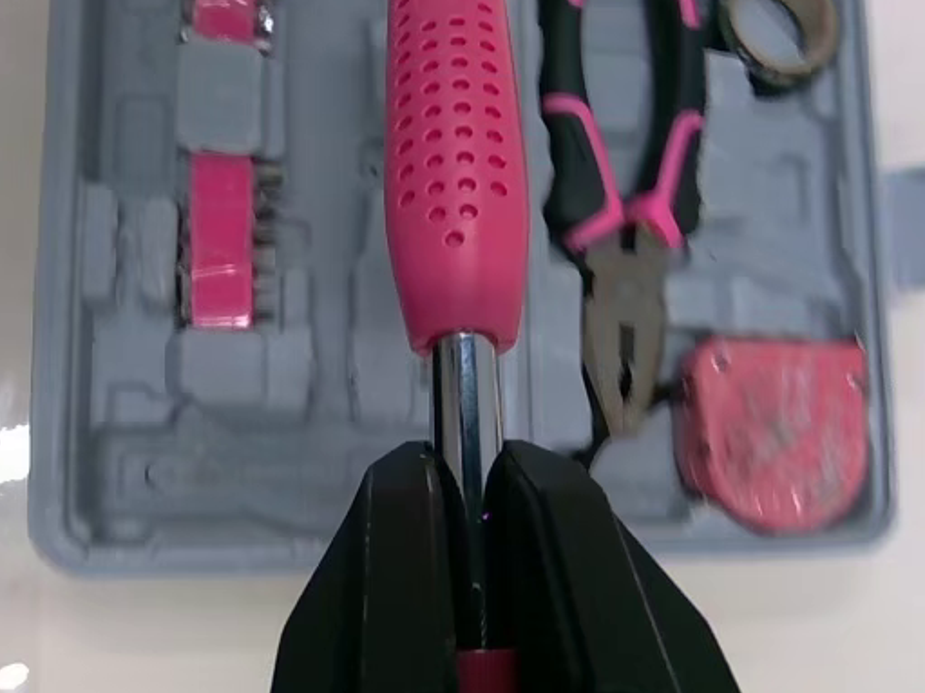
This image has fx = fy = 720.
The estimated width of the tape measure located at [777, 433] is 2.2 inches.
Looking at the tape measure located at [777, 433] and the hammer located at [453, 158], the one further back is the tape measure.
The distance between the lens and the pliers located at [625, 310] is 7.8 inches.
